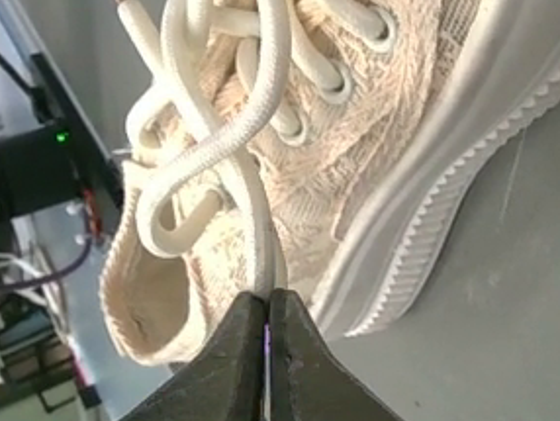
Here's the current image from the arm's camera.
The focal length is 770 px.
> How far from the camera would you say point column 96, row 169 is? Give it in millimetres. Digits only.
571
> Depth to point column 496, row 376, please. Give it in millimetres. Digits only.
231
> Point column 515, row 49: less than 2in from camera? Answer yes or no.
no
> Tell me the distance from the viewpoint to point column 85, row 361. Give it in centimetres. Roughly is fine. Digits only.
100
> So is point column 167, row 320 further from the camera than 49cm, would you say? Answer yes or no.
no
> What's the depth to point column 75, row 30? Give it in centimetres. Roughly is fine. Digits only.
52
